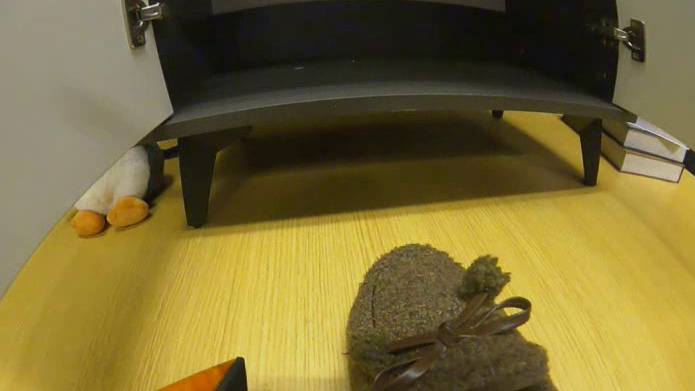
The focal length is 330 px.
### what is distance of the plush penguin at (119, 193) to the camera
30.0 cm

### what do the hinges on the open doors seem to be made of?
shiny metal

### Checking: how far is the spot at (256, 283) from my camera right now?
22.5 cm

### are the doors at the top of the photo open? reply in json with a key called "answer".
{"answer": "yes"}

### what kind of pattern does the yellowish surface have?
fine wood grain lines

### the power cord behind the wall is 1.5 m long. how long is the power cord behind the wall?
the power cord behind the wall is 1.5 m long.

